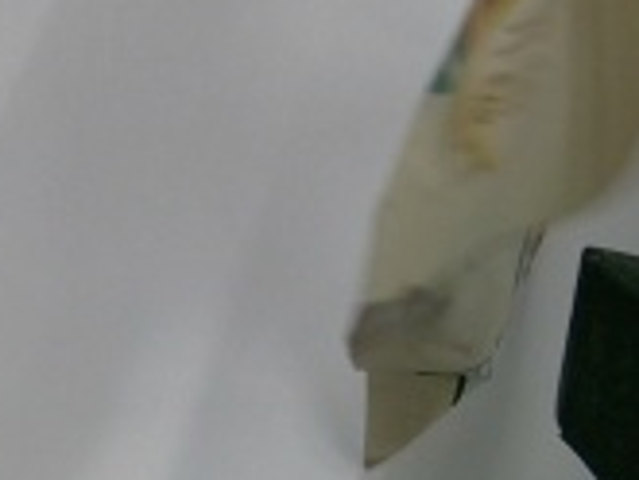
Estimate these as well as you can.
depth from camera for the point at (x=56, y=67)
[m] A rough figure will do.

About 0.25 m.

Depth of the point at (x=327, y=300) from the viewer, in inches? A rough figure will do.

Approximately 9 in.

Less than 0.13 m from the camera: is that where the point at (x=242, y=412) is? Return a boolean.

False

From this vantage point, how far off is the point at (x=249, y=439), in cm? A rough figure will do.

Estimated at 21 cm.

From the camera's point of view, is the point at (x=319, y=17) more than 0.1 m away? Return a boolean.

True

